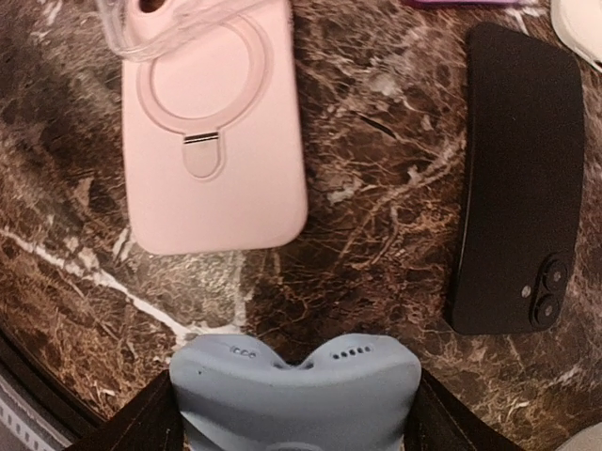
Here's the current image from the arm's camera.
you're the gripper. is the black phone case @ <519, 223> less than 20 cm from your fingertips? yes
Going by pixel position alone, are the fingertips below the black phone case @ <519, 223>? yes
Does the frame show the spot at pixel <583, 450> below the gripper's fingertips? yes
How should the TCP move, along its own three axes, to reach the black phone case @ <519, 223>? right 10.3 cm, then up 3.6 cm, then forward 4.9 cm
